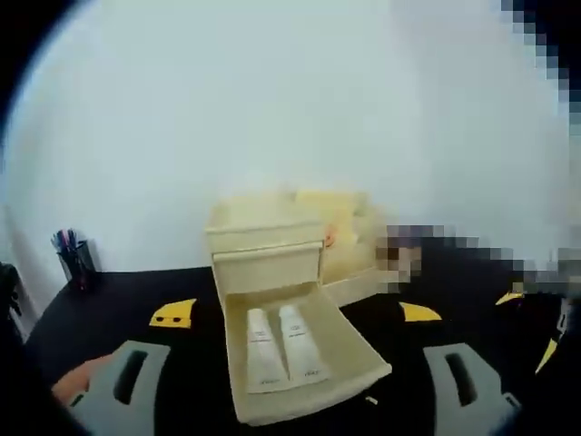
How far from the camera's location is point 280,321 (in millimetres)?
224

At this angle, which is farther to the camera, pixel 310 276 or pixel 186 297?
pixel 186 297

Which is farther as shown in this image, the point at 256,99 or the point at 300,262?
the point at 256,99

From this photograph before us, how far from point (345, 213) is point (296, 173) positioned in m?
0.140

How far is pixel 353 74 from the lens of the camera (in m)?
0.405

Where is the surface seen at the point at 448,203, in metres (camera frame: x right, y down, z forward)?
(0.556, -0.052, 0.535)

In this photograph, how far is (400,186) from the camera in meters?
0.562

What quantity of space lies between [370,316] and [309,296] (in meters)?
0.104

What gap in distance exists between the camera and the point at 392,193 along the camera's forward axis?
21.82 inches

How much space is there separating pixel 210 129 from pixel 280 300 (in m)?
0.332

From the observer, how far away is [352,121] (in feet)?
1.437

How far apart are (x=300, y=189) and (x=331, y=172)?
9.3 cm

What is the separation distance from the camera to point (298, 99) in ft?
1.226

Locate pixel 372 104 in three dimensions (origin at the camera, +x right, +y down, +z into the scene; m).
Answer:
(0.223, -0.324, 0.449)

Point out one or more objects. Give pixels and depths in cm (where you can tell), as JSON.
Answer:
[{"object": "cream organizer", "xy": [268, 241], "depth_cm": 20.4}, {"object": "black table", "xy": [136, 309]}]

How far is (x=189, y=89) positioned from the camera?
0.932 feet

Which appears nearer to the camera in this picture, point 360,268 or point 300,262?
point 300,262

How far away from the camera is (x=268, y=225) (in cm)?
19.9
